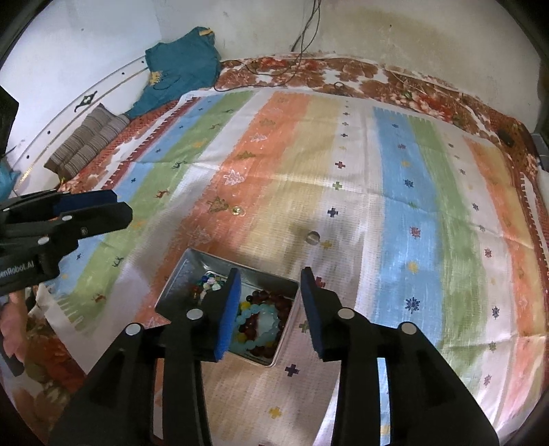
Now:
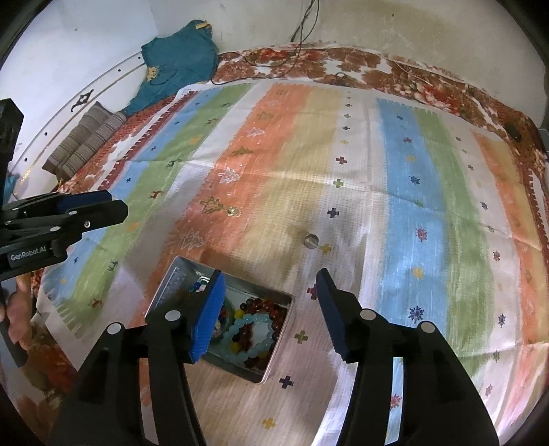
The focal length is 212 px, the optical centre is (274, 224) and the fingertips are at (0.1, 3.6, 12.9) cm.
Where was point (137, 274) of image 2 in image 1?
[143, 269]
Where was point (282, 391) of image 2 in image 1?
[288, 379]
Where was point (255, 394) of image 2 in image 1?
[261, 383]
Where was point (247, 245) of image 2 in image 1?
[252, 242]
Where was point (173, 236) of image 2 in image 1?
[180, 233]
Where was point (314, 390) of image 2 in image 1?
[319, 378]
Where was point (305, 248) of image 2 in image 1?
[308, 244]
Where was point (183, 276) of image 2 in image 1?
[191, 270]
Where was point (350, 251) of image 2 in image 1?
[349, 248]
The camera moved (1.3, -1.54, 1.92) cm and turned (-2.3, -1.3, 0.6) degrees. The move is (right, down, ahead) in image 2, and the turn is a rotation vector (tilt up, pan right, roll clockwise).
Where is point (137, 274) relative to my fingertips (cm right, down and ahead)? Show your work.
Same point in image 1: (143, 269)
Lens distortion: too large to triangulate
Depth: about 27.2 cm
Right of the camera: about -21.3 cm
Down from the camera: about 7.8 cm
Offset = (right, down, depth) - fingertips = (-21.3, 7.8, 27.2) - (0.1, 3.6, 12.9) = (-21.4, 4.2, 14.3) cm
Would the fingertips close on that exact spot? no
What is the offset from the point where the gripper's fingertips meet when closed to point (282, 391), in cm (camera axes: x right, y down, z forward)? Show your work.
Same point in image 1: (288, 379)
Lens distortion: too large to triangulate
Depth: about 17.7 cm
Right of the camera: about 0.9 cm
Down from the camera: about 18.2 cm
Offset = (right, down, depth) - fingertips = (0.9, 18.2, 17.7) - (0.1, 3.6, 12.9) = (0.8, 14.6, 4.8) cm
Would the fingertips close on that exact spot? no
